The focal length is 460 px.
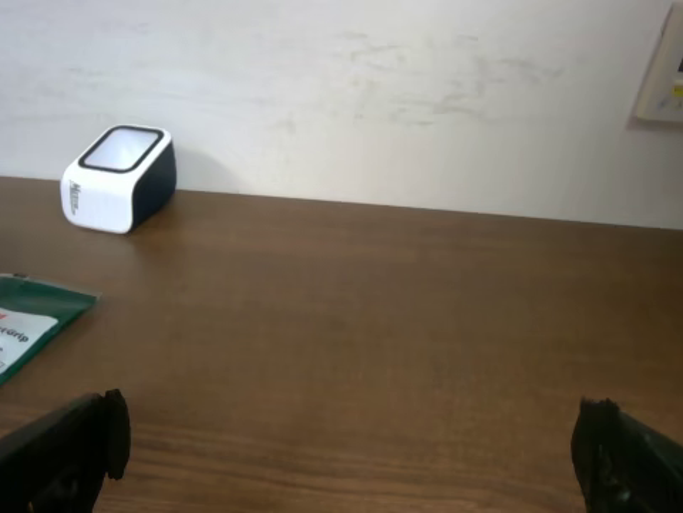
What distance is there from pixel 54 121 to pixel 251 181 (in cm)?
26.6

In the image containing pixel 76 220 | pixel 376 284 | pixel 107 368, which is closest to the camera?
pixel 107 368

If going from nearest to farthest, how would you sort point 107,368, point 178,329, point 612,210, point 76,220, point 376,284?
point 107,368
point 178,329
point 376,284
point 76,220
point 612,210

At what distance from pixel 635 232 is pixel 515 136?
211mm

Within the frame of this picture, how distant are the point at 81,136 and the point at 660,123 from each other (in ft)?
2.412

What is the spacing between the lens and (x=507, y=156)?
0.590 m

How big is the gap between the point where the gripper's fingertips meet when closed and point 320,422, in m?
0.224

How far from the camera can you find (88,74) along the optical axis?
566mm

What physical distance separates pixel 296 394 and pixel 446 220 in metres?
0.356

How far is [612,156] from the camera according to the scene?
22.98 inches

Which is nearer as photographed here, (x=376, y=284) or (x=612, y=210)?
(x=376, y=284)

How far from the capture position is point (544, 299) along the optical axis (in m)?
0.454

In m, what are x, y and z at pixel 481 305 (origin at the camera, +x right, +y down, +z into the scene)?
(0.133, 0.047, 0.439)

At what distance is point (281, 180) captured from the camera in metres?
0.622

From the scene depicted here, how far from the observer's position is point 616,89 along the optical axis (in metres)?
0.544

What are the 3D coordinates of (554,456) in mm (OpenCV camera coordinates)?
(136, 128, 295)

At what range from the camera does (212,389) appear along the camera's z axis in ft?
1.065

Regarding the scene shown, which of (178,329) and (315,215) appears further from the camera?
(315,215)

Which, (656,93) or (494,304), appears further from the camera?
(656,93)

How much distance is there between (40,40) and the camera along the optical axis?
54.8 cm

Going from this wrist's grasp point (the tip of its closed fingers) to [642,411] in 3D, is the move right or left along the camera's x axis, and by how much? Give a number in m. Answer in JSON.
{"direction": "right", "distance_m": 0.220}

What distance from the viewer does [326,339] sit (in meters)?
0.379

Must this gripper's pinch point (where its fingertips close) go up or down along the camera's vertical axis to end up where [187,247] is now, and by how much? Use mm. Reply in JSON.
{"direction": "up", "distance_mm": 44}

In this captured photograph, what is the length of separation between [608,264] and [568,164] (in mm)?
143

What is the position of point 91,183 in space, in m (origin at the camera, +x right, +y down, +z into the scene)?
(-0.269, -0.079, 0.492)

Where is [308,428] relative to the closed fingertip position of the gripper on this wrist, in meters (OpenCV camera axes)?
(-0.021, 0.078, 0.207)

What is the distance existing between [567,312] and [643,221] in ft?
0.953
